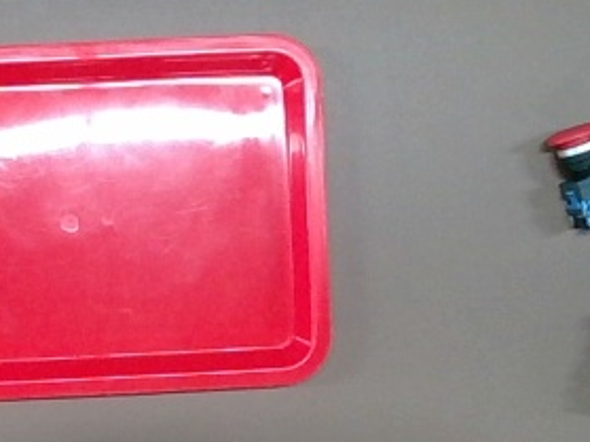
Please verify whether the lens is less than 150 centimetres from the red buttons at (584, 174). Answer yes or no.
Yes
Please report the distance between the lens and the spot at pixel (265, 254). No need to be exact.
~65 centimetres
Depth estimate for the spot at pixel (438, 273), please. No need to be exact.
~67 centimetres
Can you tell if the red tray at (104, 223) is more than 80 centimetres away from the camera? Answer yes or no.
No
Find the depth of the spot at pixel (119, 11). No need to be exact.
~64 centimetres
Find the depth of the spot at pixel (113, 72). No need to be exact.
~62 centimetres
